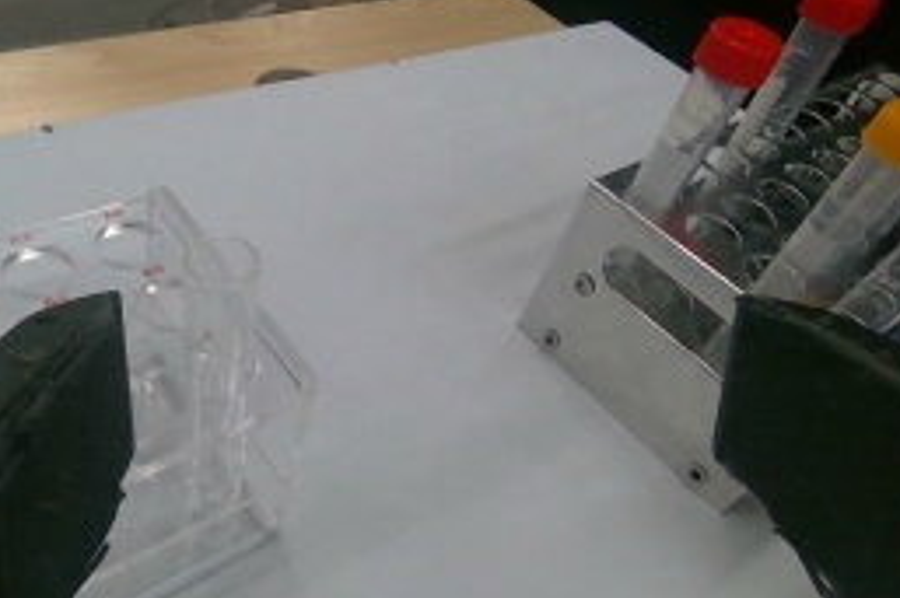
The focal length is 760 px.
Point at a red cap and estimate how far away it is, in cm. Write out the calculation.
Position in the image: (740, 47)
Edges: (706, 36), (772, 69)
Size in the image = √((772 - 706)² + (69 - 36)²) = 74 px
Physical size ≈ 2.0 cm
Distance = focal length × physical size / size in the image = 760 × 2.0 / 74 = 20.5 cm
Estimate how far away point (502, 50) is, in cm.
47.5
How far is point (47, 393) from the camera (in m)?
0.075
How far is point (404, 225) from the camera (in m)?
0.339
